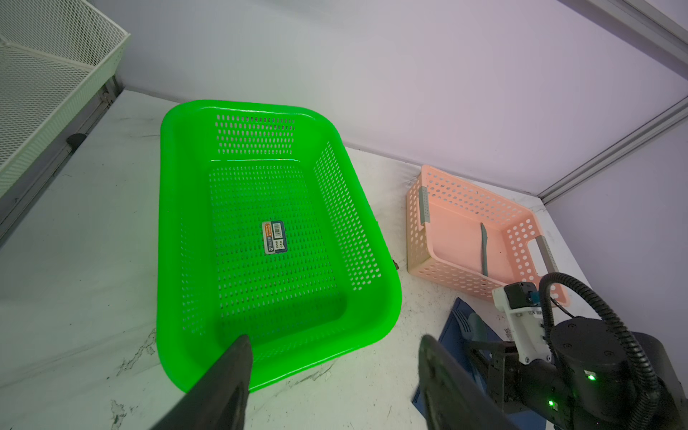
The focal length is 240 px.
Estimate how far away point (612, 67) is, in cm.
48.7
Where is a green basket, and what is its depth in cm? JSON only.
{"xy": [256, 163], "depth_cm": 45.7}
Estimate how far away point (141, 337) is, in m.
0.28
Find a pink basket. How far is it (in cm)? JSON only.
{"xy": [443, 221], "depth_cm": 55.1}
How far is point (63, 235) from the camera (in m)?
0.31
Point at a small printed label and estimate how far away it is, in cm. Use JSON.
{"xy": [273, 227], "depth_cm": 40.3}
